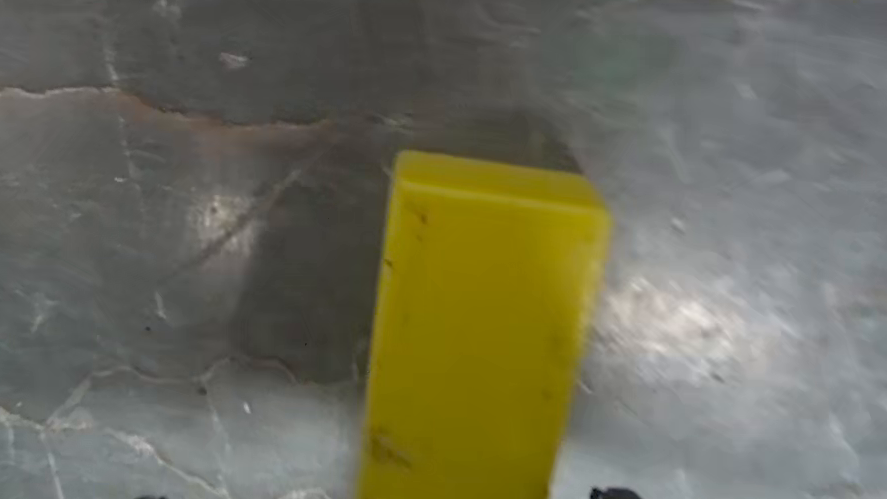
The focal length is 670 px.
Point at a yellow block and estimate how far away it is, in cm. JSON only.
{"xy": [497, 234], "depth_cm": 8.6}
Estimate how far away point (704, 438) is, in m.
0.110
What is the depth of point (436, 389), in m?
0.092
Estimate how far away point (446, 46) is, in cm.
9.7
